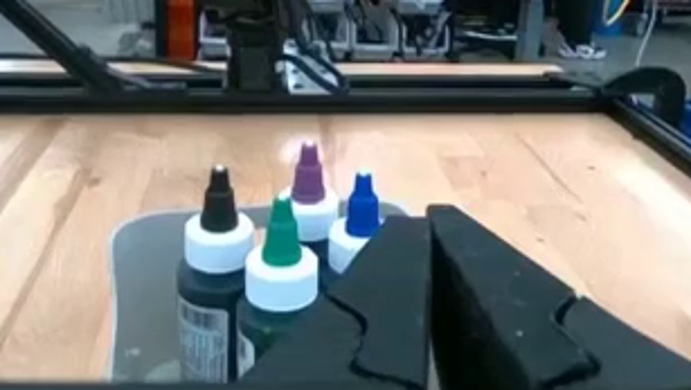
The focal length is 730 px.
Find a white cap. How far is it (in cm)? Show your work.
Position in the image: (277, 285)
Endpoints: (245, 279), (315, 282)
Size in the image = √((315 - 245)² + (282 - 279)²) = 70 px
Physical size ≈ 2.5 cm
Depth = focal length · physical size / size in the image = 730 · 2.5 / 70 = 26.1 cm
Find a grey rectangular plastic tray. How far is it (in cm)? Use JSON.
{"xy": [142, 253], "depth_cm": 33.1}
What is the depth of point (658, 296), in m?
0.44
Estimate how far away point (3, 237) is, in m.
0.47
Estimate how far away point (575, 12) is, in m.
3.41
